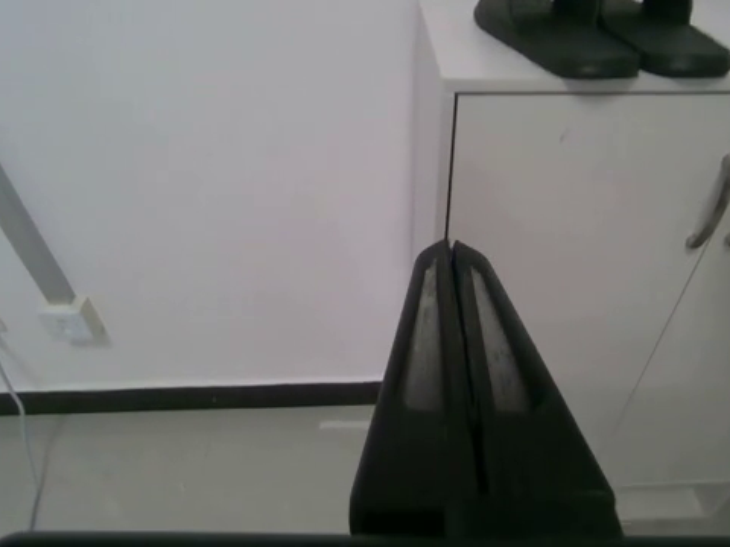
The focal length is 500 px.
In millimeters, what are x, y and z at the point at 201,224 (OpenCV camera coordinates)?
(-212, -65, 673)

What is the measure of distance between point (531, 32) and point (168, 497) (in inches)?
32.46

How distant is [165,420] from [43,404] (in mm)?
200

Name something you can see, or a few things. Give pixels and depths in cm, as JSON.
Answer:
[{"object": "cabinet door", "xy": [593, 260], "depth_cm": 40.3}, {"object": "handle", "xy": [724, 193], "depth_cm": 35.1}]

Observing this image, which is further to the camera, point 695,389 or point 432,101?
point 695,389

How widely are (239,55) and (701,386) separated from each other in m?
0.628

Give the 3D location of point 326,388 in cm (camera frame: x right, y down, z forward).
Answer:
(-6.6, 20.1, 88.0)

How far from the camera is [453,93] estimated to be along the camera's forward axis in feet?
1.020

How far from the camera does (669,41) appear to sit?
1.064 ft

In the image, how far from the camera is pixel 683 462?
636mm

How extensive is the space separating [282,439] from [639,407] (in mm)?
578

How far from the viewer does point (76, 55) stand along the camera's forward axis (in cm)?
55.2

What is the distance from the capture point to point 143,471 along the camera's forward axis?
839mm

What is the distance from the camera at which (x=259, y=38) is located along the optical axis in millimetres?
541

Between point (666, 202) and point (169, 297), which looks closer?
point (666, 202)

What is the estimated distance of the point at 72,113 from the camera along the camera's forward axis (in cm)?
58.8

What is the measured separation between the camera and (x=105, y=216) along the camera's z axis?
2.187ft

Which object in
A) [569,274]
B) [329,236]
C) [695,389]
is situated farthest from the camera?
[329,236]
